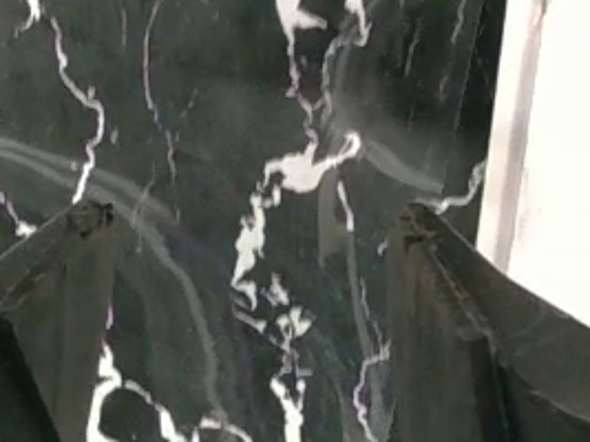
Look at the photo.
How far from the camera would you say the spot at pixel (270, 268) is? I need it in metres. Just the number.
0.220
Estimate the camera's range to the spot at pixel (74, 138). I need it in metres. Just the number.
0.214
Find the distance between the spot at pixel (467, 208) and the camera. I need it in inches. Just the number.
7.9
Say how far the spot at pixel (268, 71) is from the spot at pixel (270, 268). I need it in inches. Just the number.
1.9
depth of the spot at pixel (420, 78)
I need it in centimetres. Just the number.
19.0
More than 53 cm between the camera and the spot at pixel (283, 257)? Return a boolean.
false
